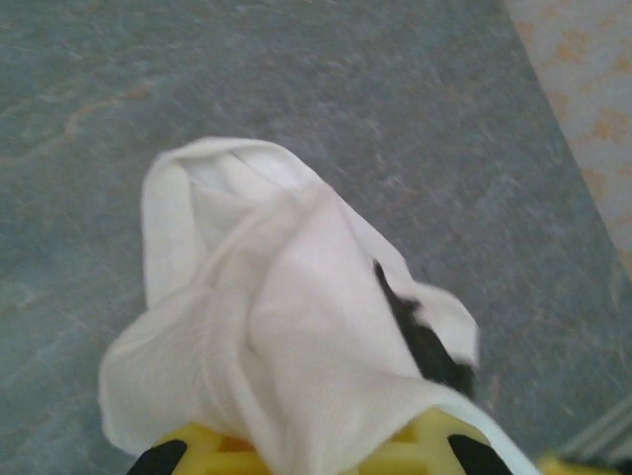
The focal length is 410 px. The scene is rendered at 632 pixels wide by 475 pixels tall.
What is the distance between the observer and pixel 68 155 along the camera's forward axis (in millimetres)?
319

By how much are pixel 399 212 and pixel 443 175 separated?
3.50 inches

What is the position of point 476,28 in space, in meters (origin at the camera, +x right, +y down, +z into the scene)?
(0.238, -0.311, 0.609)

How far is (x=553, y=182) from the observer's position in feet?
1.896

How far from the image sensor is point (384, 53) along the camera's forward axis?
507 mm

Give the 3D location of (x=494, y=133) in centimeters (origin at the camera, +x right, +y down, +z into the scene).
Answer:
(24.2, -14.1, 55.4)

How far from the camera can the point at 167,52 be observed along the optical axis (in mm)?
382

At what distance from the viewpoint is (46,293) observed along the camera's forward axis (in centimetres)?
28.6

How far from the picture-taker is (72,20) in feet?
1.155

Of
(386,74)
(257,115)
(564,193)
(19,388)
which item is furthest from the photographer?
(564,193)

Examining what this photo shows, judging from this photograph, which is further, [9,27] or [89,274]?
[9,27]

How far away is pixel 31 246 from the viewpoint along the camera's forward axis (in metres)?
0.291

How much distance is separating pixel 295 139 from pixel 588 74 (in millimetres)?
516

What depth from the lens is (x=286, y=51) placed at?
443 millimetres

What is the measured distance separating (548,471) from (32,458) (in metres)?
0.301

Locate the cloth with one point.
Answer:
[287, 342]

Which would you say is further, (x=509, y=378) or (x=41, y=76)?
(x=509, y=378)

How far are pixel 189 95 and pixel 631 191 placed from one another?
0.640 metres
